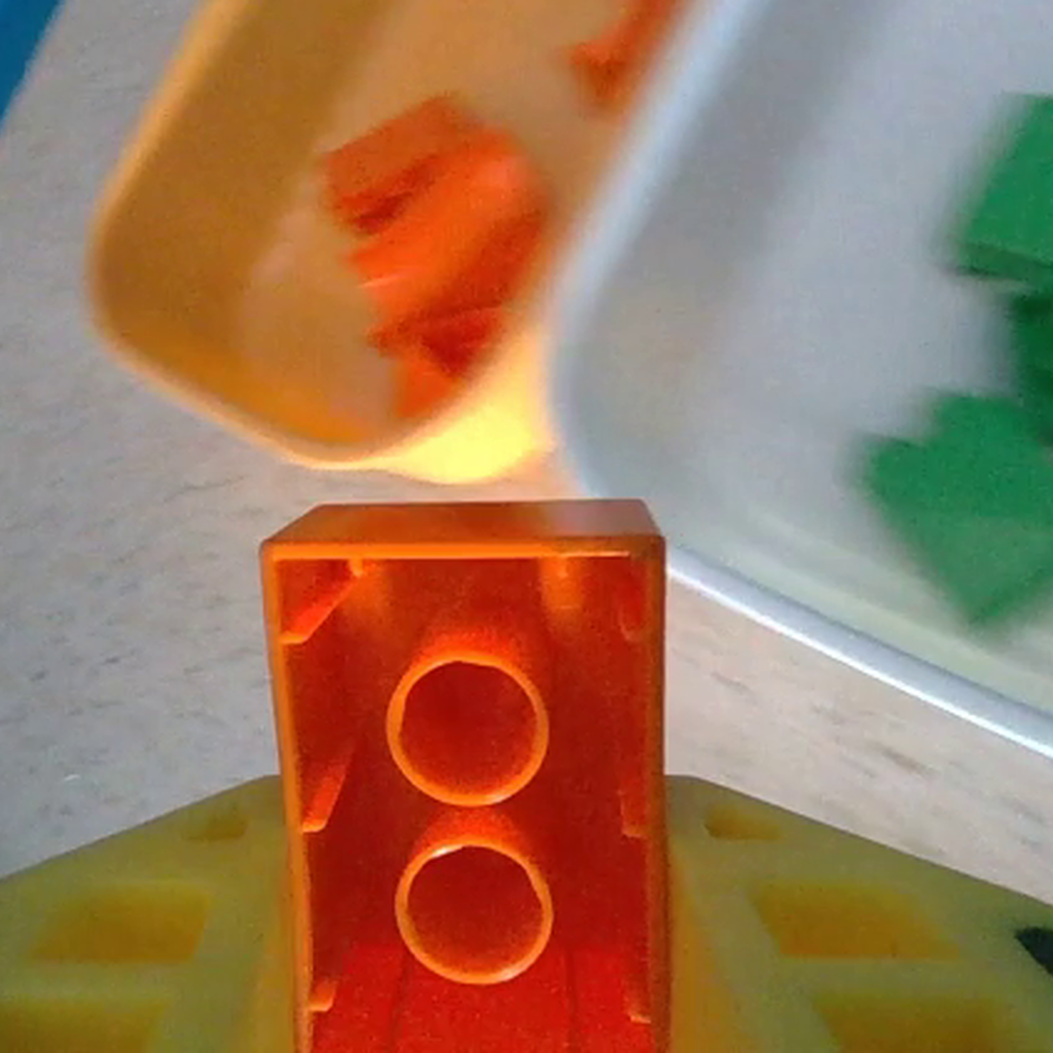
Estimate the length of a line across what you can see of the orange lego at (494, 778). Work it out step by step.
Actual span ≈ 2.9 cm
Edge pixels: (284, 781), (659, 776)
Apparent span = √((659 − 284)² + (781 − 776)²) = 375 px
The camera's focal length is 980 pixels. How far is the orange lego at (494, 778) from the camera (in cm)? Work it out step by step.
Distance from the camera = focal length × actual span ÷ apparent span = 980 × 2.9 ÷ 375 = 7.6 cm
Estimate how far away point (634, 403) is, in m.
0.238
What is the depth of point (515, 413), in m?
0.234
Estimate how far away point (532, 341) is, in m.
0.214
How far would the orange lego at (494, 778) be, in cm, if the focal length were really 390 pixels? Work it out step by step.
Distance from the camera = focal length × actual span ÷ apparent span = 390 × 2.9 ÷ 375 = 3.0 cm
